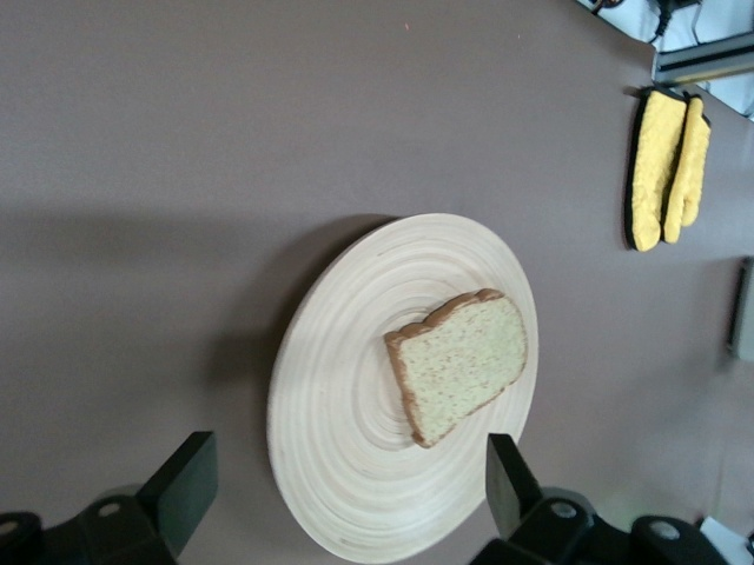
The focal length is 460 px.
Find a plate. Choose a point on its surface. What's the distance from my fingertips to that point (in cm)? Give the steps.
Where the fingertips would meet: pixel (352, 460), depth ≈ 16.4 cm
Plate: pixel (375, 497), depth ≈ 39.4 cm
Forward = object depth - fingertip depth = 39.4 - 16.4 = 23.0 cm
Right of the fingertips ≈ 0.6 cm
Down from the fingertips ≈ 11.9 cm
Distance = √(forward² + right² + down²) = √(23.0² + 0.6² + 11.9²) = 25.9 cm
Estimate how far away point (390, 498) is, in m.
0.406
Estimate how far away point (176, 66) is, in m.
0.278
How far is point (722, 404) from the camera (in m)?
1.104
